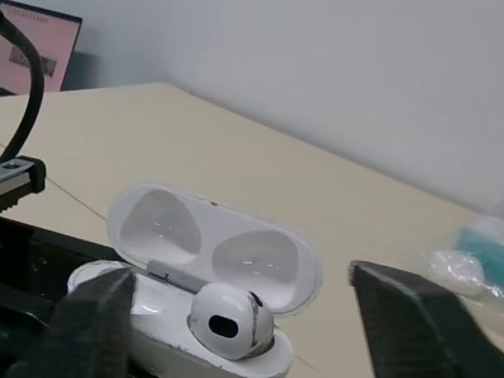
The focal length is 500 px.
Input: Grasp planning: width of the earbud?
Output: 1.8 centimeters
